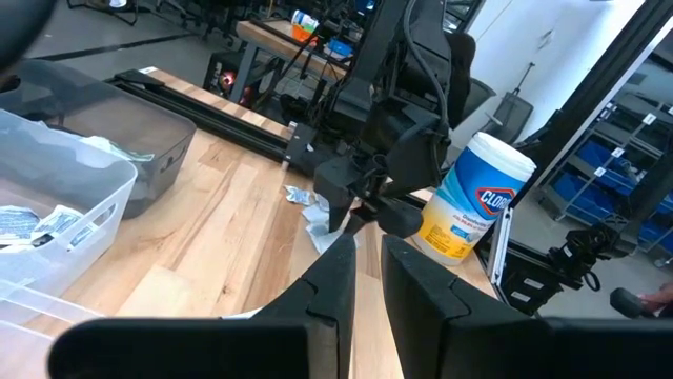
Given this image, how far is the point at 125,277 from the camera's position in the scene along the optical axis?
1.022 ft

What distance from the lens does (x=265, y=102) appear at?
247.8cm

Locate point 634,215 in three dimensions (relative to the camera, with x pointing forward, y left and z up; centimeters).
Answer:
(66.5, -58.4, -4.5)

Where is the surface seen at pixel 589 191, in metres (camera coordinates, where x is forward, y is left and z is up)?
(3.904, -2.903, 0.017)

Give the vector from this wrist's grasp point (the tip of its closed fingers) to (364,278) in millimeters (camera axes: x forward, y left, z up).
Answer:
(351, -24, -97)

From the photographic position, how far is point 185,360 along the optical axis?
36 mm

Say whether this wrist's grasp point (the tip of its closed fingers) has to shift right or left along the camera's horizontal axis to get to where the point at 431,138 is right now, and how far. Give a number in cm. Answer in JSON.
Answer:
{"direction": "right", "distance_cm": 8.3}

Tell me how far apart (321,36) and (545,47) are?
297.8cm

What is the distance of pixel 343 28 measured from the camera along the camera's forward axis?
1.878 m

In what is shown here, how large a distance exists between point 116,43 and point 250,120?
10.401 ft

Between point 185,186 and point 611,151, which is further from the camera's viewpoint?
point 611,151

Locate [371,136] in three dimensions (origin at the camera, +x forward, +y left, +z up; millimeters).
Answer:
(395, -38, 65)

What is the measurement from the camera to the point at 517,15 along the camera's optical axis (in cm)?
353.1

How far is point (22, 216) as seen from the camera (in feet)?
1.002

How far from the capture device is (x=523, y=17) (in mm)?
3534

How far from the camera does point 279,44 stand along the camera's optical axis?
174.0 centimetres

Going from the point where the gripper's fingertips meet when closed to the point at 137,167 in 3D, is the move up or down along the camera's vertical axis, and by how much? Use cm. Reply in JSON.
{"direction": "up", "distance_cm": 4.3}

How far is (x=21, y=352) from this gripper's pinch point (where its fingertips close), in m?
0.273

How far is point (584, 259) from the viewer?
0.712m

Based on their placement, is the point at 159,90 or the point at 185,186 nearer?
the point at 185,186

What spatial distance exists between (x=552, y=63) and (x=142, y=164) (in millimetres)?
4387

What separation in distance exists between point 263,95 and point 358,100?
2.115m

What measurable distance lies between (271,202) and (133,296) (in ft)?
0.792

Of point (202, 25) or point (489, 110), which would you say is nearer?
point (489, 110)

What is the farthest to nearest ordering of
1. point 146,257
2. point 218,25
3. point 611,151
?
point 218,25 > point 611,151 > point 146,257

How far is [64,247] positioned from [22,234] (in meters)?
0.097

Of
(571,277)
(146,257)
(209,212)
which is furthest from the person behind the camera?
(571,277)
